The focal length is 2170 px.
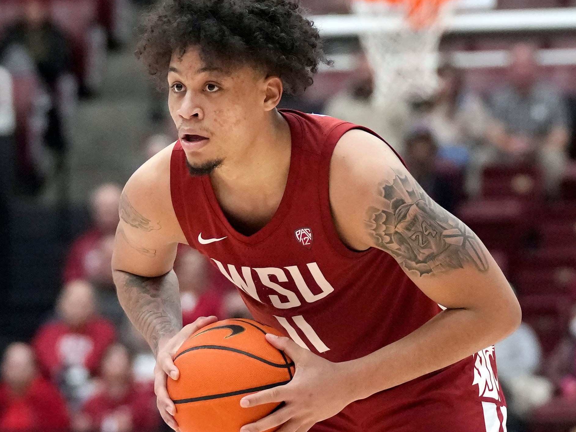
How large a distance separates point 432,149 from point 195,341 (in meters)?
11.3

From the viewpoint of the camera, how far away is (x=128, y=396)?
14.7 metres

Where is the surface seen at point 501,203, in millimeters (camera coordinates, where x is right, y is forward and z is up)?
(1851, 18778, 112)

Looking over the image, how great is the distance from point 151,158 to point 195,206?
1.40 ft

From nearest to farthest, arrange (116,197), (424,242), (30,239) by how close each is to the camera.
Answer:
(424,242), (116,197), (30,239)

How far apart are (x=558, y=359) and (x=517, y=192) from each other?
381 centimetres

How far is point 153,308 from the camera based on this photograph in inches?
288

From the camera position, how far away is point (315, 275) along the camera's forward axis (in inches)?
258

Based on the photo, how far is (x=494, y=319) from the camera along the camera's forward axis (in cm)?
606

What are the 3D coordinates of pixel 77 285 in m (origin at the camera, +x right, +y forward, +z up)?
(-1.53, 15.73, -0.50)

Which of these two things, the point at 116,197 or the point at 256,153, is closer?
the point at 256,153

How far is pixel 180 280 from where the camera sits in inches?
623

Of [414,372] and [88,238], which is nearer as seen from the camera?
[414,372]

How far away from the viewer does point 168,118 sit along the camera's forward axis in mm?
21539

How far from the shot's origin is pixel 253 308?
7293mm

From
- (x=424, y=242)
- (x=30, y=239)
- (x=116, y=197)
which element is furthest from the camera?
(x=30, y=239)

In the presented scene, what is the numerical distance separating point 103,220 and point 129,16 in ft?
30.7

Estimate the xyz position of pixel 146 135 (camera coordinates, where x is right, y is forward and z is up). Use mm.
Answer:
(-1414, 21709, 808)

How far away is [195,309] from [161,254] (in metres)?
7.98

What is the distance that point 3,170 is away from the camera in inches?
779

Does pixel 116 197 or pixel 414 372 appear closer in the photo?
pixel 414 372

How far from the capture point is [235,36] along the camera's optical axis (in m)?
6.14

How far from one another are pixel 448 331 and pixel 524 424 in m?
8.27
